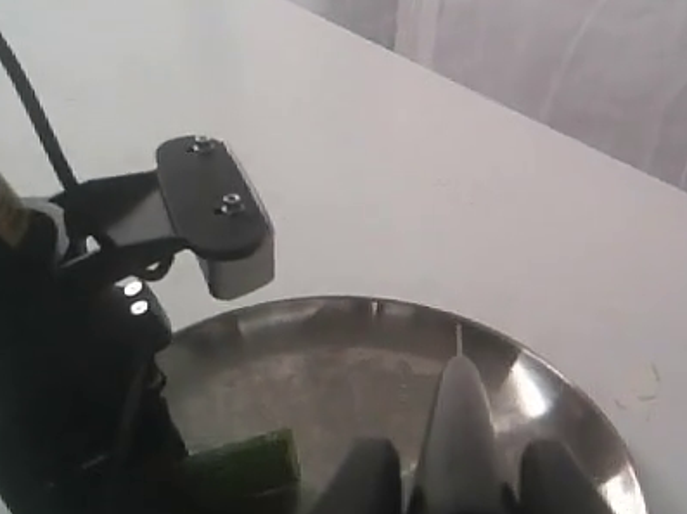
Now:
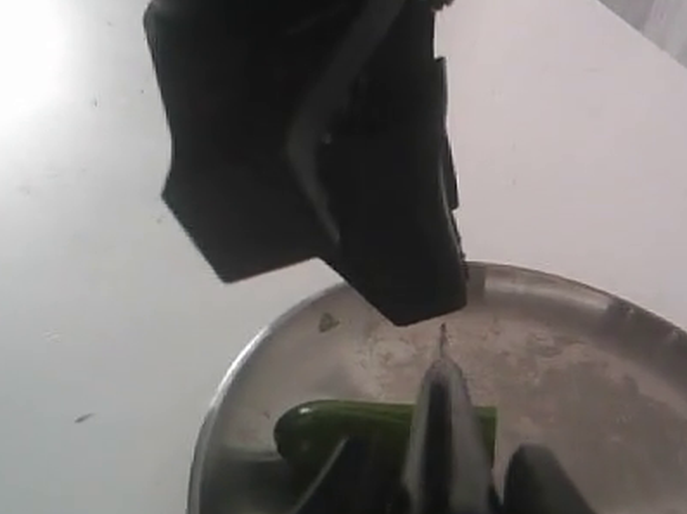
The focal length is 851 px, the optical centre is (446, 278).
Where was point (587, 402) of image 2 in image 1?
[368, 394]
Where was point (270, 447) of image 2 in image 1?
hidden
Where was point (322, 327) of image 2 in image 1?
hidden
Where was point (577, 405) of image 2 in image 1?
[359, 400]
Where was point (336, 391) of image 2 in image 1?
hidden
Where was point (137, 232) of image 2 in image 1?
out of view
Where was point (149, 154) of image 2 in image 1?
out of view
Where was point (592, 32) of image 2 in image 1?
[339, 56]
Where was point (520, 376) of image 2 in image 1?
[306, 390]
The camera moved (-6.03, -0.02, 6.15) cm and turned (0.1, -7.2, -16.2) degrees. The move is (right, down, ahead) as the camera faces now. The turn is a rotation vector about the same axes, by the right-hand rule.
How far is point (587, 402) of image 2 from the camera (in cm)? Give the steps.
In image 1: (368, 394)
Lens distortion: small
With the camera's turn undone = (368, 394) rotated by (-0.1, 7.2, 16.2) degrees = (444, 384)
Shift in x = 444 - 587 = -143 px
Pixels from centre = 444 - 446 = -2 px
Depth = (focal length × move right - pixels from centre × move ahead) / shift = (851 × (-6.03) - (-2) × 6.15) / (-143) = (-5131.53 - (-12.3)) / (-143) = -5119.23 / (-143) = 35.8 cm
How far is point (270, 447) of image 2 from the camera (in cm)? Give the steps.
In image 1: hidden, so can't triangulate
Depth ≈ 29.8 cm
